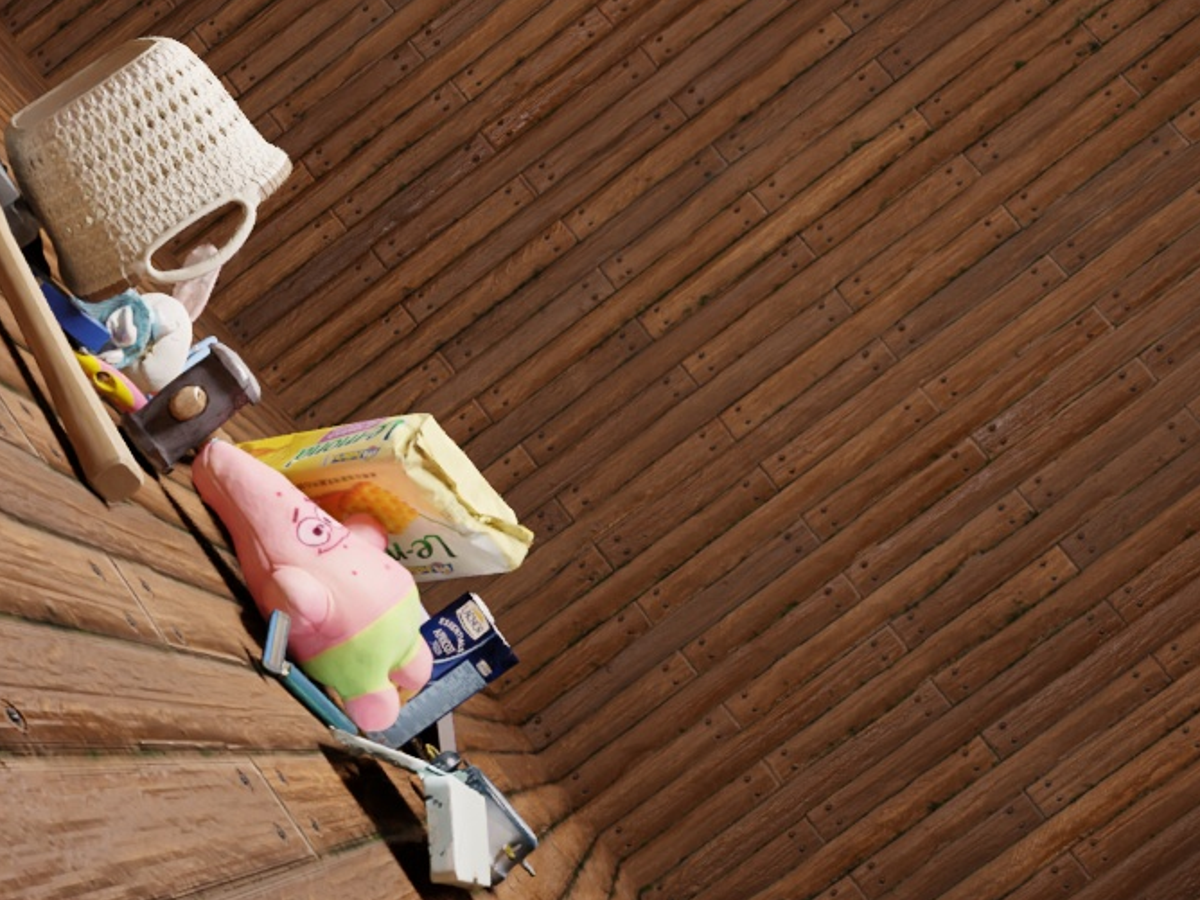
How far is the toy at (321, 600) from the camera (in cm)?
117.0
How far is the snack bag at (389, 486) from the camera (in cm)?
130.7
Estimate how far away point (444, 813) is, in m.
1.07
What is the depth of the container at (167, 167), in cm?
121.1
